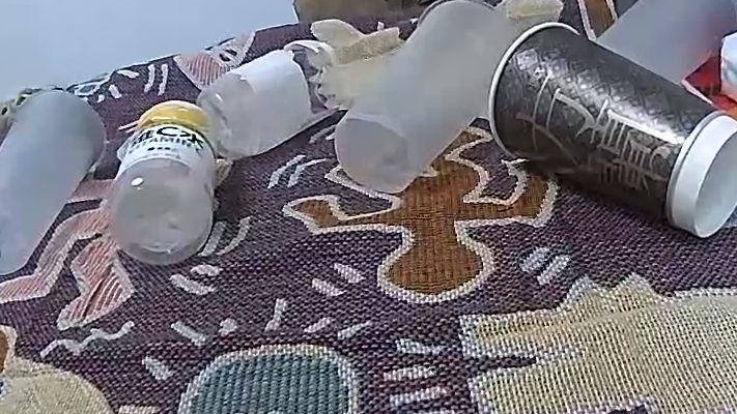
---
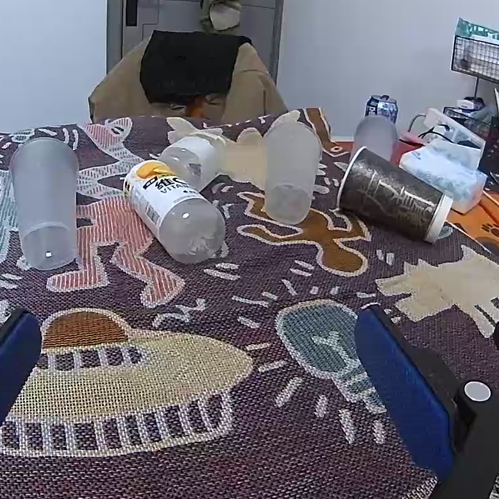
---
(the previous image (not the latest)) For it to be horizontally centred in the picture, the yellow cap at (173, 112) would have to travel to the right.
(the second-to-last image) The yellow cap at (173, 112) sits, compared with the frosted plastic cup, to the left in the photo.
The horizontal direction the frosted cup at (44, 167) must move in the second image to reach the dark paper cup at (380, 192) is right.
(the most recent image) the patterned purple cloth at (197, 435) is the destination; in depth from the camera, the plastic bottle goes closer
